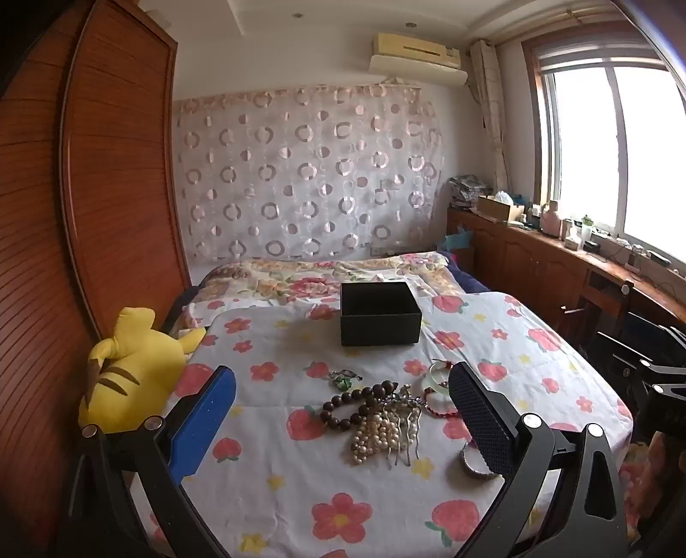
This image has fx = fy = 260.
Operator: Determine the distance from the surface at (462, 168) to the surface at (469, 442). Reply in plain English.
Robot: 2.51 m
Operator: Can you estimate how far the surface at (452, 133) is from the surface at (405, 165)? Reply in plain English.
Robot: It's about 0.61 m.
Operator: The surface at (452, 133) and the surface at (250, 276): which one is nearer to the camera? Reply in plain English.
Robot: The surface at (250, 276), it seems.
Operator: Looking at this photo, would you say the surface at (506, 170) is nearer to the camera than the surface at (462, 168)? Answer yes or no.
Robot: yes
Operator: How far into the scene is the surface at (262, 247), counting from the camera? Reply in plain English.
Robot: I'd say 2.16 m.
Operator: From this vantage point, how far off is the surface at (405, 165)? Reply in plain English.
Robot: Somewhere near 2.02 m.
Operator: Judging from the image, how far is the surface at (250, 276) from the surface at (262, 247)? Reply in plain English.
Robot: Straight line: 0.93 m.
